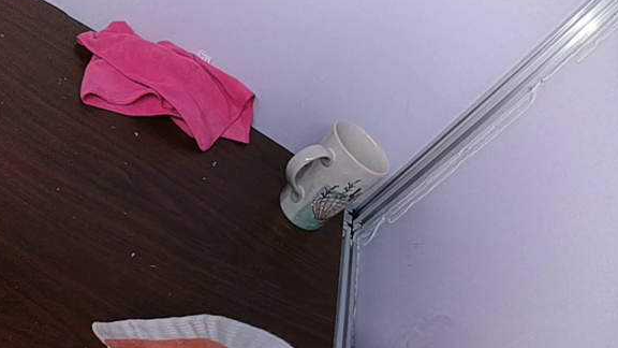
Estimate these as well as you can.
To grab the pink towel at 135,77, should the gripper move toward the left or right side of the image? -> left
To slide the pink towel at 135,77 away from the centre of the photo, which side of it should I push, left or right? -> right
